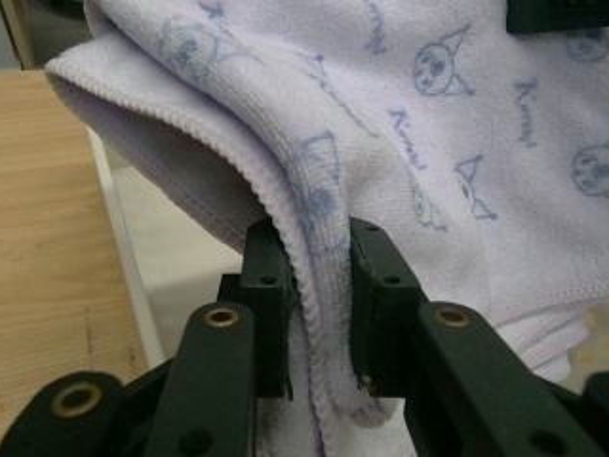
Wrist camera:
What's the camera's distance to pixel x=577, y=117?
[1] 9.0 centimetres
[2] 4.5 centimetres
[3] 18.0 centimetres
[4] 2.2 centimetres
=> 3
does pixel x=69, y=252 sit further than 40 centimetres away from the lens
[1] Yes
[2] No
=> 2
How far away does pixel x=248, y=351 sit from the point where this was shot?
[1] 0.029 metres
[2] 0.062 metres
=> 2
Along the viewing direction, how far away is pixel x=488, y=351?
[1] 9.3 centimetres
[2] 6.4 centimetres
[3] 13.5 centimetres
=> 2
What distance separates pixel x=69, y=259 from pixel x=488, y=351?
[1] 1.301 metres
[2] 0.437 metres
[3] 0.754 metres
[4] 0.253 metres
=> 4
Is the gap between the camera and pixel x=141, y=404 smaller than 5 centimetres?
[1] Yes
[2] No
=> 2
